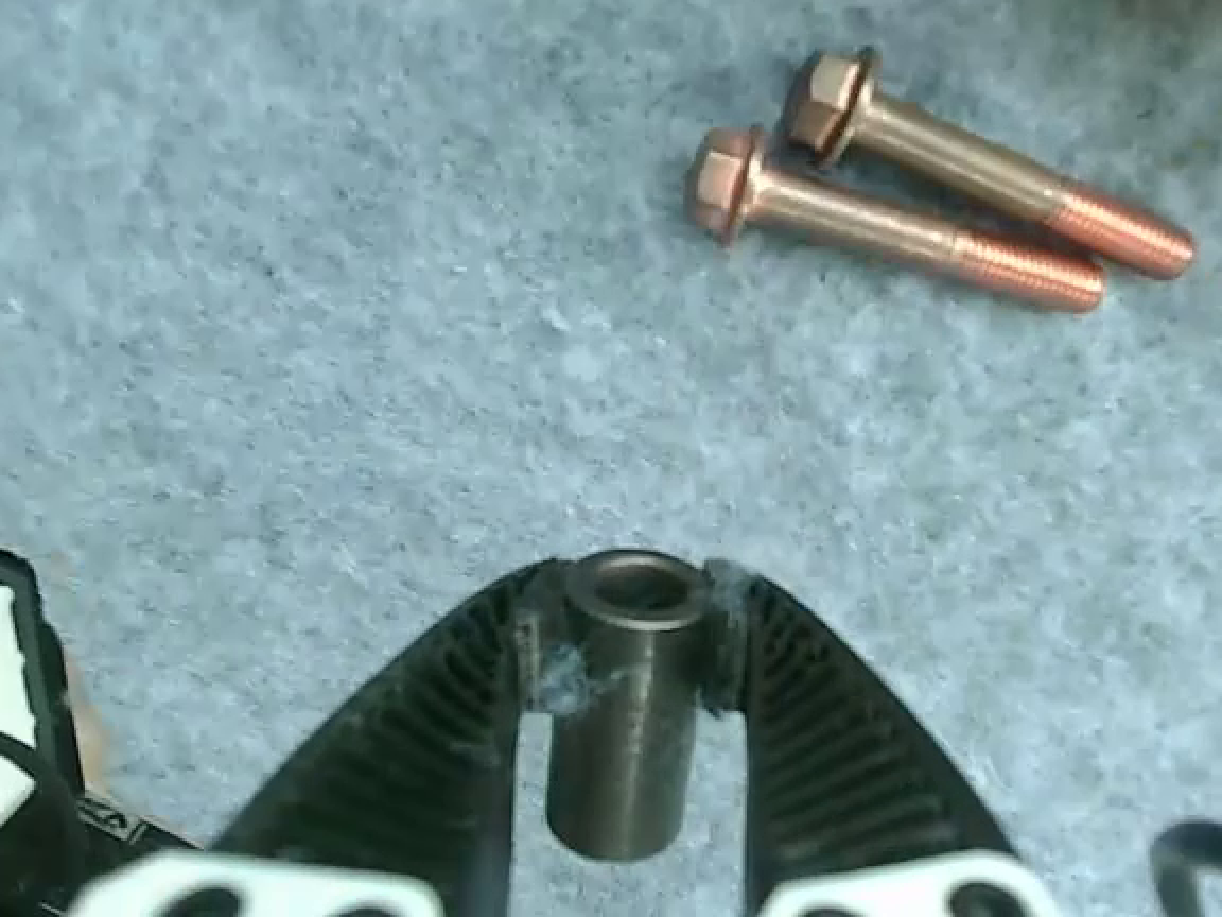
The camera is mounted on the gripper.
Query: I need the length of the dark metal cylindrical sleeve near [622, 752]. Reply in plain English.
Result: About 38 millimeters, I think.
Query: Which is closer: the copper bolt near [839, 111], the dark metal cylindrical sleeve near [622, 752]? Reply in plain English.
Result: The dark metal cylindrical sleeve is the nearer one.
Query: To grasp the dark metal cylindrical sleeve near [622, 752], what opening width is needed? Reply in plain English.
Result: 15 millimeters
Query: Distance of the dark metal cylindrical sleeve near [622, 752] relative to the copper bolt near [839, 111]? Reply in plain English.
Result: I'd say 99 millimeters.
